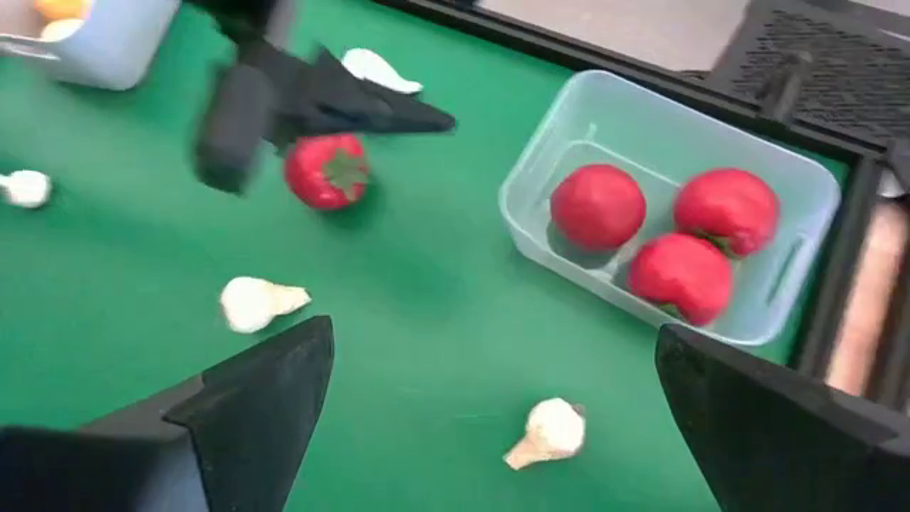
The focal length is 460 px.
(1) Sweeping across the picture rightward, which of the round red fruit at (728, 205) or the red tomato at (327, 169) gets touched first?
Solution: the red tomato
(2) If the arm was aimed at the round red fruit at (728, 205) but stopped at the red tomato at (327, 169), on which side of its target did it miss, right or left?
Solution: left
